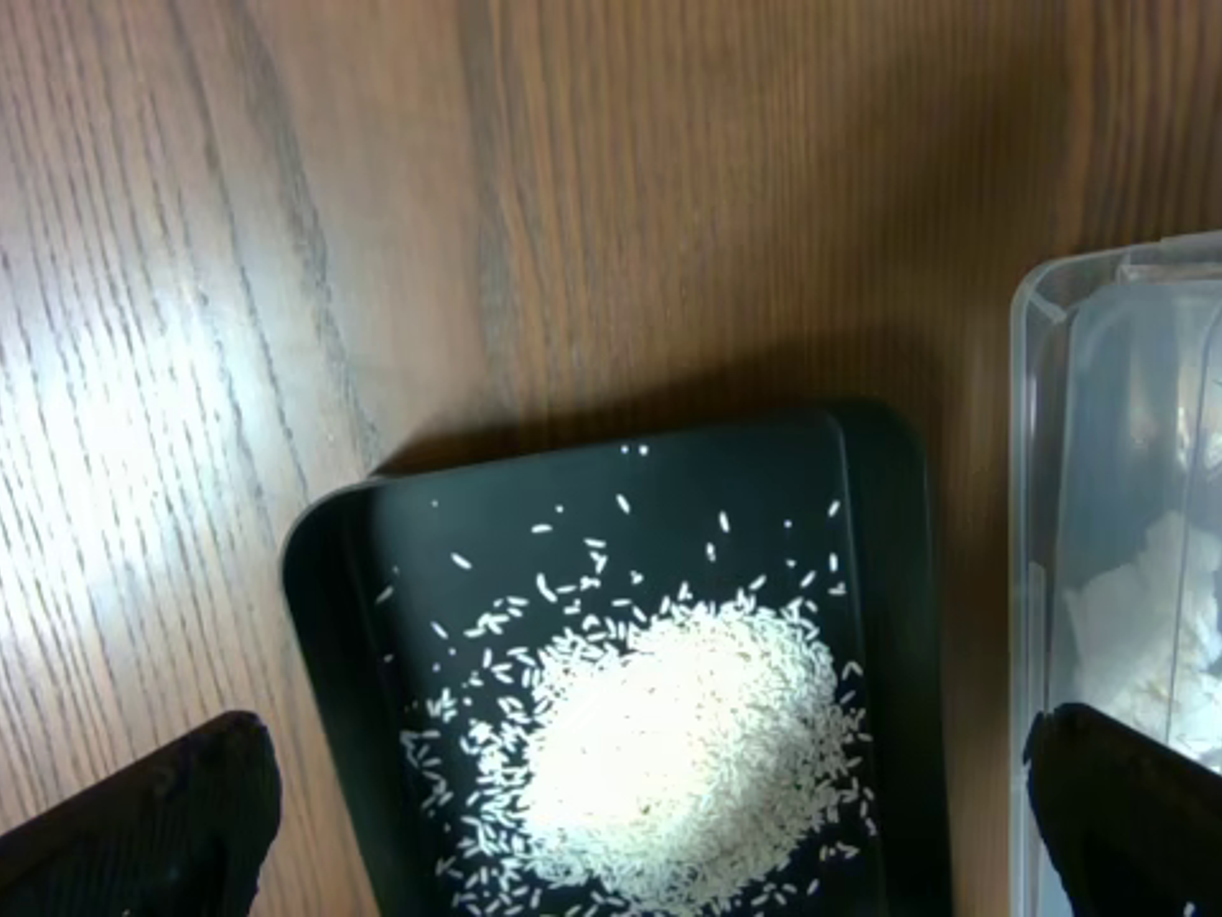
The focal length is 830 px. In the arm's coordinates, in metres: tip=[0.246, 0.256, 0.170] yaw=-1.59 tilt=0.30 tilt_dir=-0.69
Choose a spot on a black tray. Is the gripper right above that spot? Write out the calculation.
Black tray: pixel (762, 472)
Spot straight below the gripper: (540, 440)
Error right in the picture ~ 0.074 m
Error up in the picture ~ -0.012 m
Picture right, in the arm's axes = (cos(yaw), sin(yaw)) = (cos(-1.59), sin(-1.59)) = (-0.019, -1.000)
Picture up, in the arm's axes = (-sin(yaw), cos(yaw)) = (1.000, -0.019)
Move = error right * picture right + error up * picture up = 0.074 * (-0.019, -1.000) + (-0.012) * (1.000, -0.019) = (-0.013, -0.074) m
New position = tip + move = (0.246, 0.256) + (-0.013, -0.074) = (0.233, 0.182) m
Length of the move = sqrt((-0.013)**2 + (-0.074)**2) = 0.075 m
Lined up (within 0.02 m)? 0.075 >= 0.02, so no
